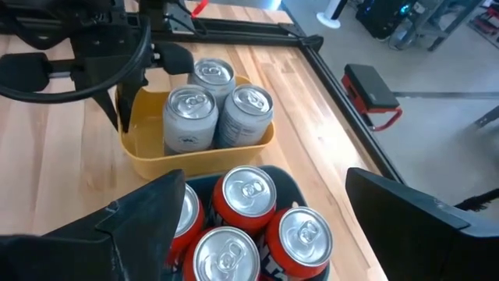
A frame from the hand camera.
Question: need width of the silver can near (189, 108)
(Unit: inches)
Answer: 2.4 in

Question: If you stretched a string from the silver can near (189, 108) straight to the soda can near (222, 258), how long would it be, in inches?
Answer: 6.4 in

